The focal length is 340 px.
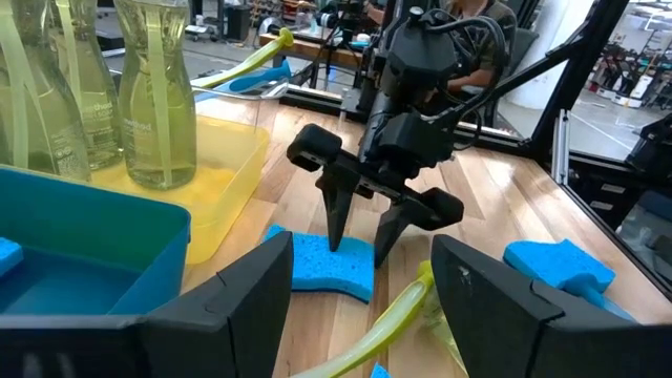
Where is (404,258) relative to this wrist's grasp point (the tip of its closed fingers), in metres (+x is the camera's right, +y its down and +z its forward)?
(0.065, 0.056, 0.275)

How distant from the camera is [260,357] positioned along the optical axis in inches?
2.94

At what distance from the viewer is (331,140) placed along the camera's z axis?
33.0 cm

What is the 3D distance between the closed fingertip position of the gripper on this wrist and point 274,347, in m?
0.041

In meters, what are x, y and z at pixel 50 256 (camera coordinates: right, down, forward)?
(-0.248, 0.056, 0.291)

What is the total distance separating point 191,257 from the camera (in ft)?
1.000

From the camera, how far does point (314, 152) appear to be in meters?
0.328

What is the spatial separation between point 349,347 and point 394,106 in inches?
8.86

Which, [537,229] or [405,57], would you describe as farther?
[537,229]

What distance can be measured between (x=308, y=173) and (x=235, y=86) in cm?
17.3

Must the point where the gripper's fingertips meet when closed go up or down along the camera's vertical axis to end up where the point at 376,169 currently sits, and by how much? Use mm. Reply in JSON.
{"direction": "up", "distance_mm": 42}

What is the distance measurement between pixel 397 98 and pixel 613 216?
29.62 inches

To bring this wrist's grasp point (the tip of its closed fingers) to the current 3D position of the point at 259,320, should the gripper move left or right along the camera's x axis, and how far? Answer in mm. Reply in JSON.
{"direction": "left", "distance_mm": 27}

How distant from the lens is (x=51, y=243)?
28.9 centimetres

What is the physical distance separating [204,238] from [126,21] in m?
0.221

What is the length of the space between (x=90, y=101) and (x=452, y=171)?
550 mm

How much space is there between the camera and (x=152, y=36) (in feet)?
1.078

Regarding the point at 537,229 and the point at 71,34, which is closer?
the point at 71,34

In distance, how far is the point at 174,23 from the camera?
0.332m

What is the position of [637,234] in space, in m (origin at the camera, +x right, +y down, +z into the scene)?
(1.636, 0.231, 1.837)

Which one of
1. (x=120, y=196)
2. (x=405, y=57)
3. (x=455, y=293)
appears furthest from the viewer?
(x=405, y=57)

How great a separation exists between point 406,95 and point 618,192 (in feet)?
2.369

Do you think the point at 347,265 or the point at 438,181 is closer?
the point at 347,265

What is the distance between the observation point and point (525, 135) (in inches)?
31.18

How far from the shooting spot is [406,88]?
0.321 m

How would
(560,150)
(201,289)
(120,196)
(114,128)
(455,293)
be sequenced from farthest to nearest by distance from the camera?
(560,150)
(114,128)
(120,196)
(455,293)
(201,289)

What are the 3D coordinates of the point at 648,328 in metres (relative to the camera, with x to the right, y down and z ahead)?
(0.038, 0.017, 0.041)
